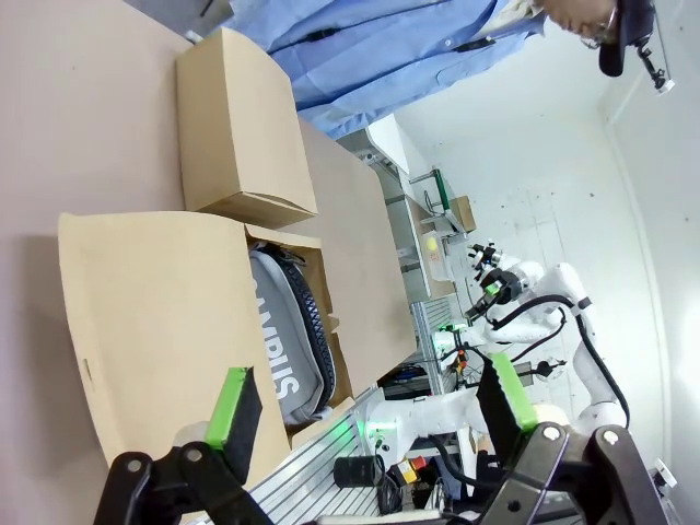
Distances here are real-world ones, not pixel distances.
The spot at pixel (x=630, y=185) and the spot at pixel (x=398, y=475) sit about 3.1 m from each other.
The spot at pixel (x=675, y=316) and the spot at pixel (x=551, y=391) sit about 1.2 m from each other.
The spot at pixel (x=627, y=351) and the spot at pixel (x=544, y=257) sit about 1.1 m from each other.
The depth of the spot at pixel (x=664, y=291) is 2.5 m.
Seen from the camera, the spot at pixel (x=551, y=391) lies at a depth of 3.0 m.
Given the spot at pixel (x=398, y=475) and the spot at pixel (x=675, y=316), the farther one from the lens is the spot at pixel (x=675, y=316).
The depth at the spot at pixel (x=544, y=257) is 3.0 m.
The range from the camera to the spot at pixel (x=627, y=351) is 2.7 m.
